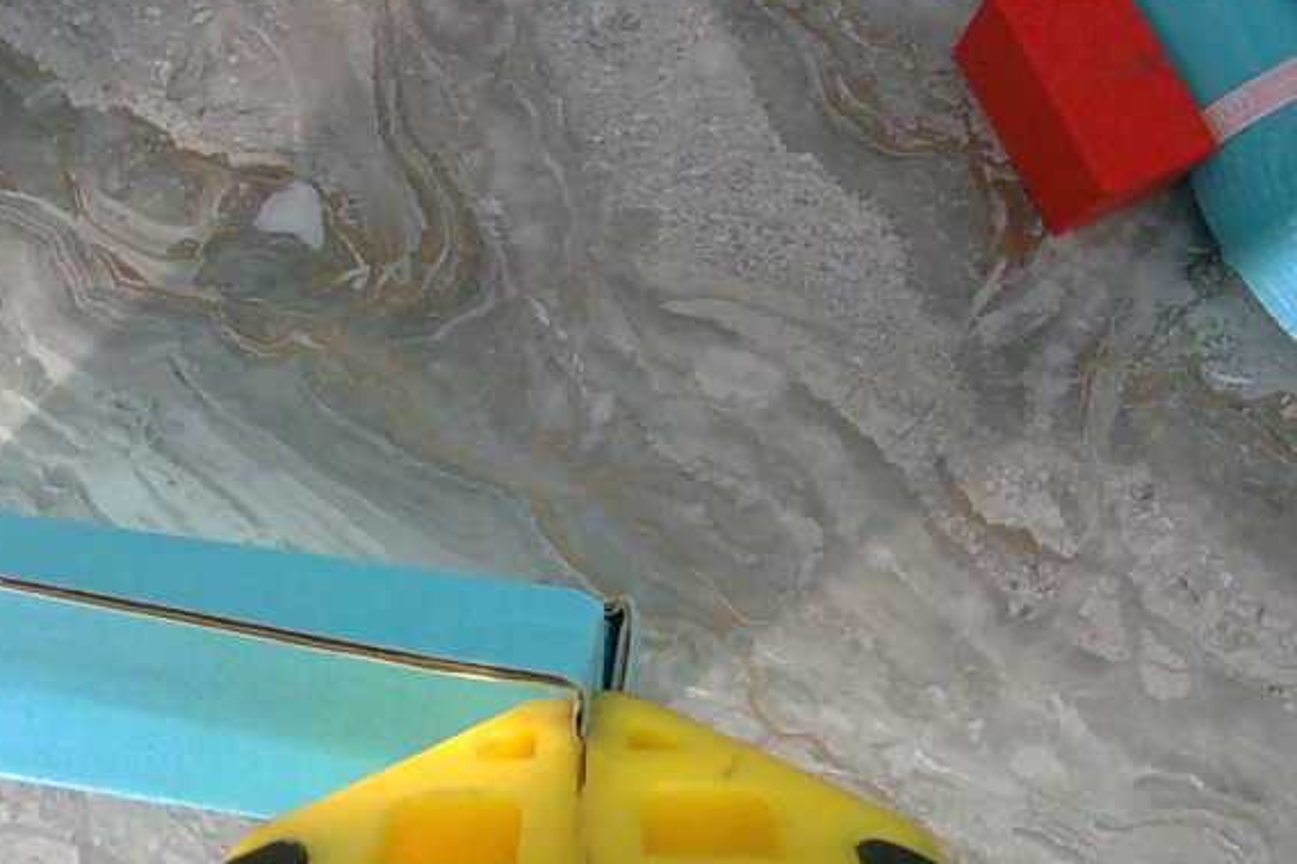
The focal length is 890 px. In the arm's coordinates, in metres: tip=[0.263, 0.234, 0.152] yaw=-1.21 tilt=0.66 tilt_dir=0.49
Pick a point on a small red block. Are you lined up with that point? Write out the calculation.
Small red block: pixel (1086, 85)
Going straight down, the gripper lands at: (632, 661)
Error right in the picture ≈ 0.114 m
Error up in the picture ≈ 0.133 m
Picture right, in the arm's axes = (cos(yaw), sin(yaw)) = (cos(-1.21), sin(-1.21)) = (0.353, -0.936)
Picture up, in the arm's axes = (-sin(yaw), cos(yaw)) = (0.936, 0.353)
Move = error right × picture right + error up × picture up = 0.114 × (0.353, -0.936) + 0.133 × (0.936, 0.353) = (0.165, -0.060) m
Target = tip + move = (0.263, 0.234) + (0.165, -0.060) = (0.428, 0.174) m
Distance to move = √(0.165² + (-0.060)²) = 0.176 m
Lined up (within 0.02 m)? 0.176 ≥ 0.02, so no
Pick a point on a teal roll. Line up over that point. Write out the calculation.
Teal roll: pixel (1209, 21)
Going straight down, the gripper lands at: (632, 661)
Error right in the picture ≈ 0.141 m
Error up in the picture ≈ 0.144 m
Picture right, in the arm's axes = (cos(yaw), sin(yaw)) = (cos(-1.21), sin(-1.21)) = (0.353, -0.936)
Picture up, in the arm's axes = (-sin(yaw), cos(yaw)) = (0.936, 0.353)
Move = error right × picture right + error up × picture up = 0.141 × (0.353, -0.936) + 0.144 × (0.936, 0.353) = (0.185, -0.081) m
Target = tip + move = (0.263, 0.234) + (0.185, -0.081) = (0.448, 0.153) m
Distance to move = √(0.185² + (-0.081)²) = 0.202 m
Lined up before the move (within 0.02 m)? 0.202 ≥ 0.02, so no
